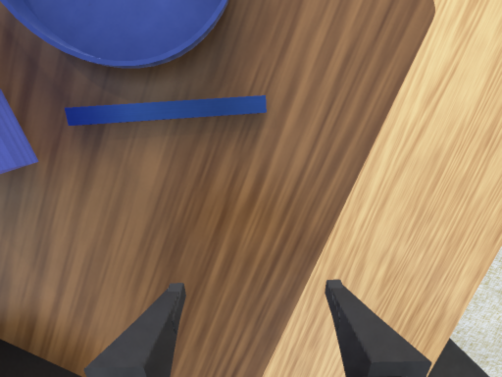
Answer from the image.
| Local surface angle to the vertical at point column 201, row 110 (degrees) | 90 |
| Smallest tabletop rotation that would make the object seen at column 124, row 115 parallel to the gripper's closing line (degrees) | 2 |
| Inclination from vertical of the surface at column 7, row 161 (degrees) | 0 |
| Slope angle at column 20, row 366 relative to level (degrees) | 90 |
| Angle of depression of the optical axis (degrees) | 75 |
